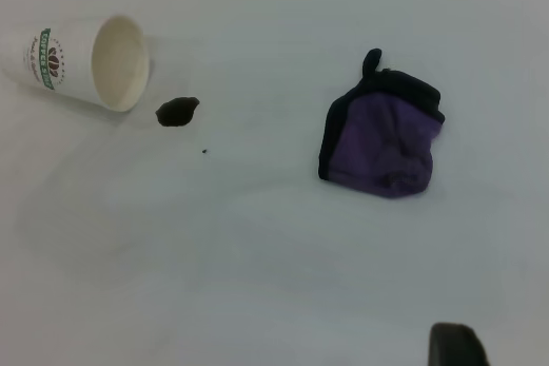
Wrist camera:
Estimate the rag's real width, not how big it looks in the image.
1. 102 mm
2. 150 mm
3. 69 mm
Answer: 1
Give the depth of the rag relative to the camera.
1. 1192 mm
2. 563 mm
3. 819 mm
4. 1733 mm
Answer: 2
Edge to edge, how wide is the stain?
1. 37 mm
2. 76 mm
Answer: 1
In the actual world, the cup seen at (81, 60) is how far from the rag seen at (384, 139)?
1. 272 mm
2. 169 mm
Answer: 1
